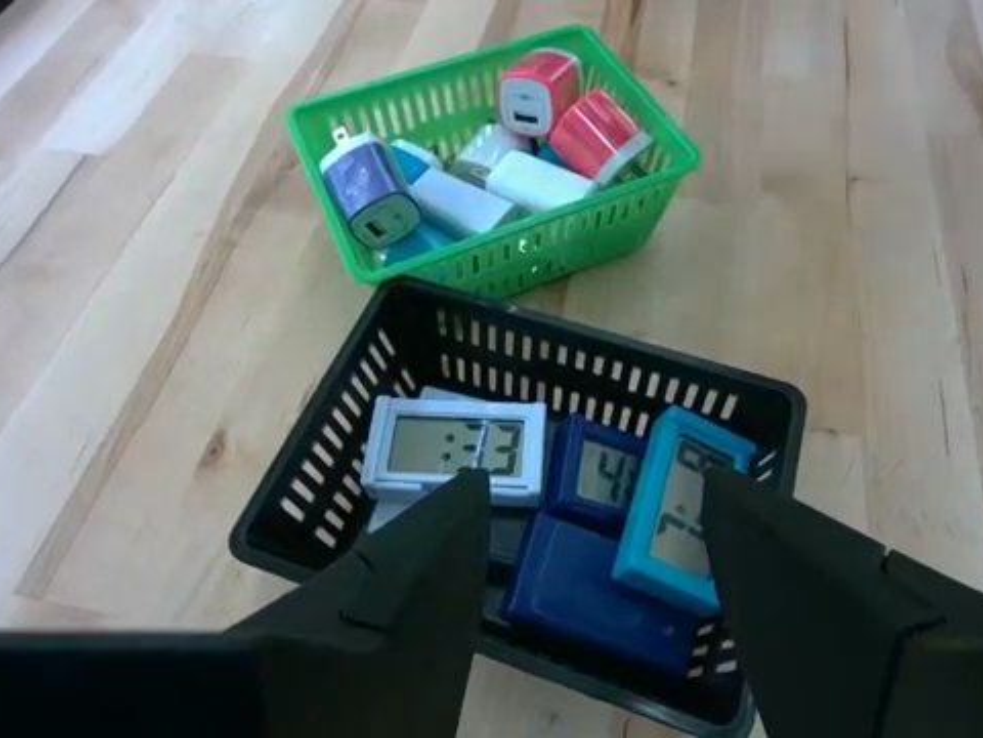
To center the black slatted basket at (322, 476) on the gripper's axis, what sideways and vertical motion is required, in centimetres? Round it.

8 cm left, 5 cm down

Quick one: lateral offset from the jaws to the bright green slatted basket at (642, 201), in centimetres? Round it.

3 cm right

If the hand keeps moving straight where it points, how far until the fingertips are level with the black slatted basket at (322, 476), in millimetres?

101 mm

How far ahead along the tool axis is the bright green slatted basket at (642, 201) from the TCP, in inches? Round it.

8 in

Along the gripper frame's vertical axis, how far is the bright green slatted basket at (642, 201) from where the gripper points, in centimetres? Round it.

3 cm up

